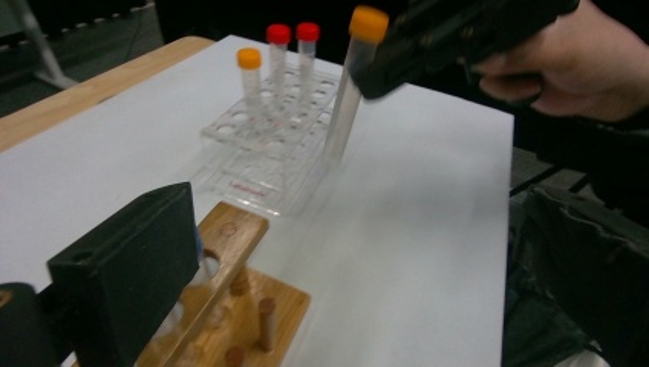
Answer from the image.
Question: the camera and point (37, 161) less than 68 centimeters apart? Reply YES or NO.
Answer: YES

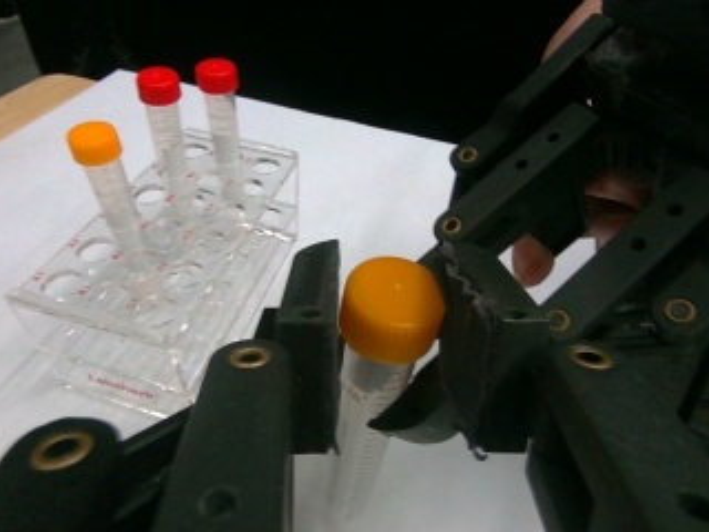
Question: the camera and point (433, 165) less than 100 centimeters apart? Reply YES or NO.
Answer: YES

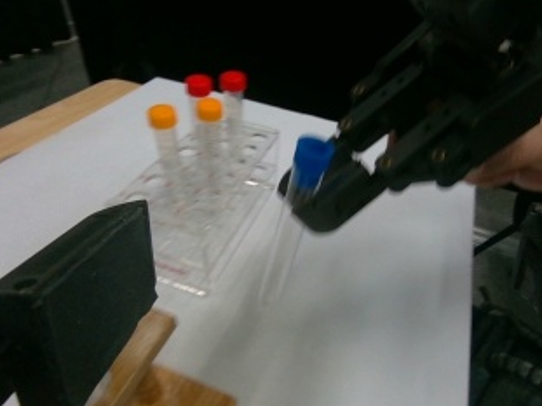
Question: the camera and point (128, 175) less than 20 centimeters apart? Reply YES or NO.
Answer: NO

